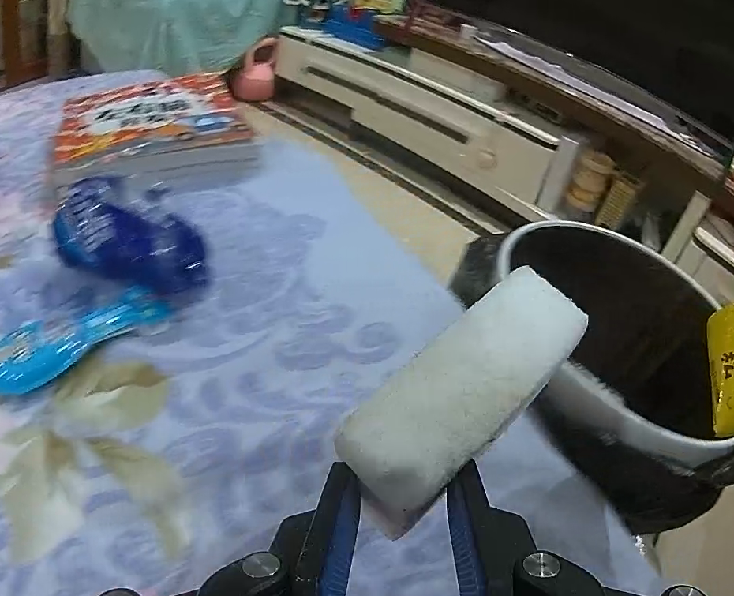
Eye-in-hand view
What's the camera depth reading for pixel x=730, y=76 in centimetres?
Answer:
The distance from the camera to pixel x=730, y=76 is 86.9 cm.
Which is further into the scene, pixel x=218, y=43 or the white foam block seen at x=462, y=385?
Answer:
From the camera's viewpoint, the farther of pixel x=218, y=43 and the white foam block seen at x=462, y=385 is pixel x=218, y=43.
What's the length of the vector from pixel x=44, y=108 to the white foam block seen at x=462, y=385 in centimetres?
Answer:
The straight-line distance between pixel x=44, y=108 and the white foam block seen at x=462, y=385 is 55.6 cm.
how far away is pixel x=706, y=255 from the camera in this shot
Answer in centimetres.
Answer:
In camera coordinates, pixel x=706, y=255 has a depth of 94.3 cm.
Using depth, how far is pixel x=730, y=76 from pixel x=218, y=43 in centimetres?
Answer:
As the crow flies, pixel x=730, y=76 to pixel x=218, y=43 is 163.4 cm.
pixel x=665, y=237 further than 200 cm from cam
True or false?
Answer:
False.
